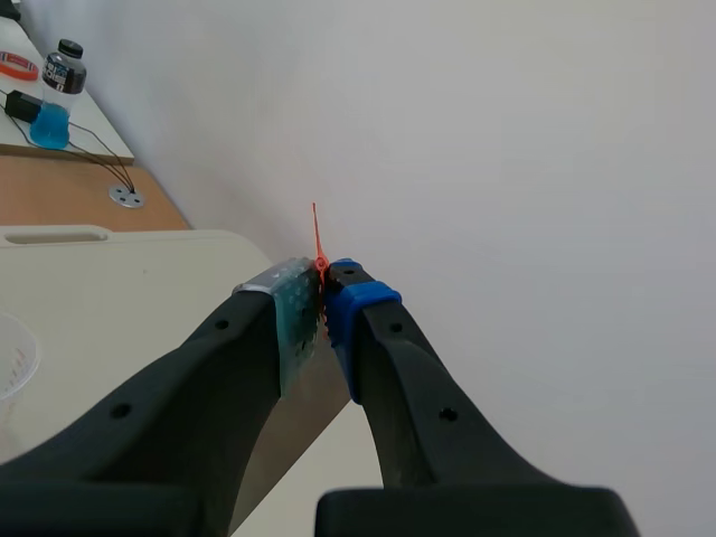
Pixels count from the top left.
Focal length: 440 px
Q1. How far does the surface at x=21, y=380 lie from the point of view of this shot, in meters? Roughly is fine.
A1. 0.31 m

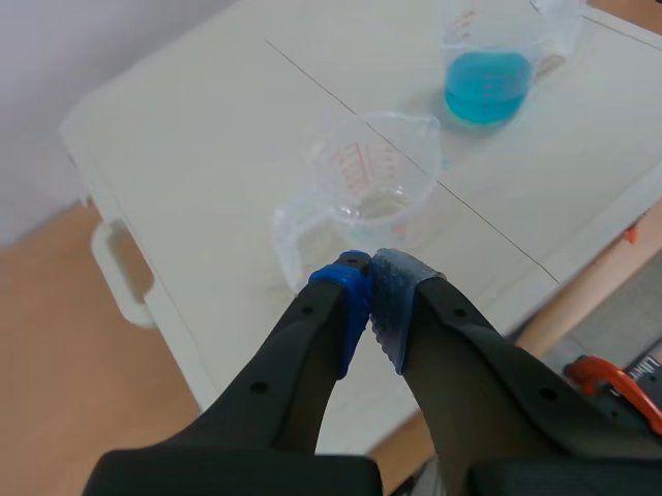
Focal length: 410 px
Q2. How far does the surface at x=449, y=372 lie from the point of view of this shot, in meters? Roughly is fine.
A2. 0.08 m

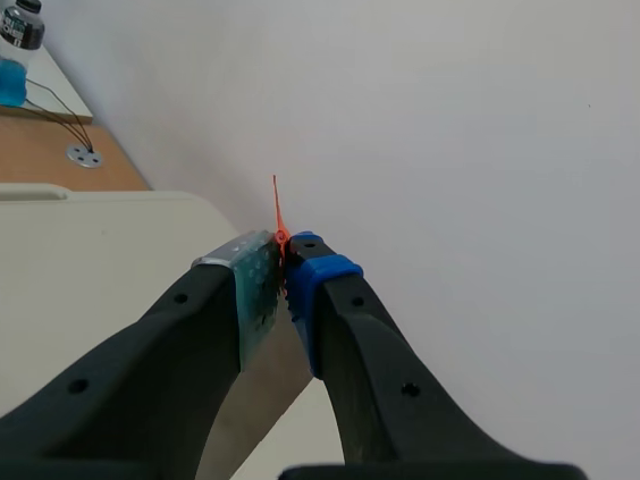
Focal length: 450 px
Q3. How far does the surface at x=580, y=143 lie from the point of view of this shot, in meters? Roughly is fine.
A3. 0.53 m

